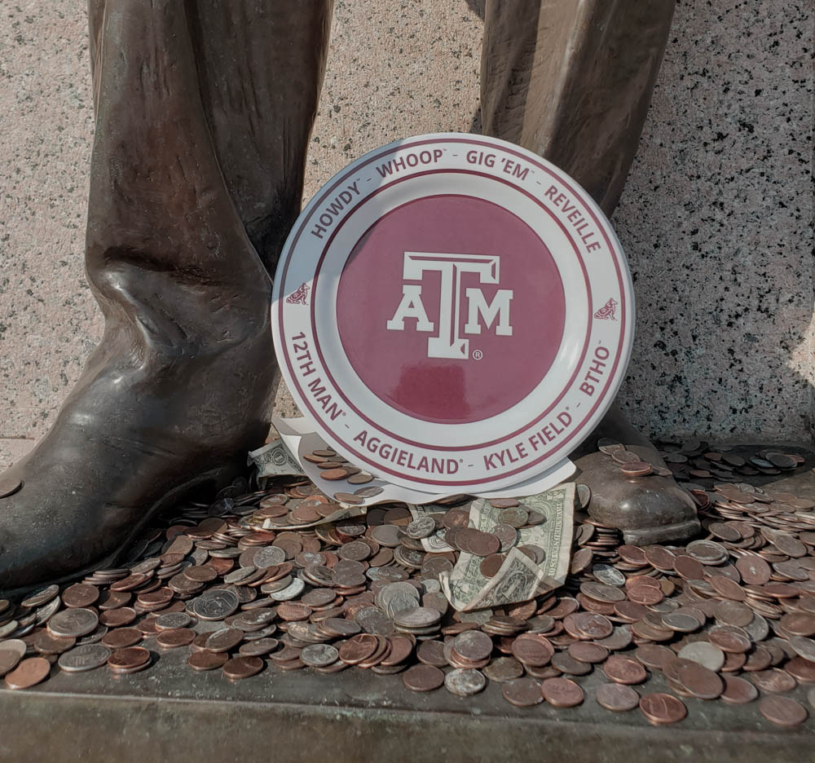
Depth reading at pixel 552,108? 0.568 m
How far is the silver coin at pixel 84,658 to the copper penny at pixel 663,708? 0.237 m
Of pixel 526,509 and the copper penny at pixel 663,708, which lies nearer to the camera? the copper penny at pixel 663,708
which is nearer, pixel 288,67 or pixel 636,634 pixel 636,634
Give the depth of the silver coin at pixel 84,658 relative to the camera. 0.404 m
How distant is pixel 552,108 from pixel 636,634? 0.310 m
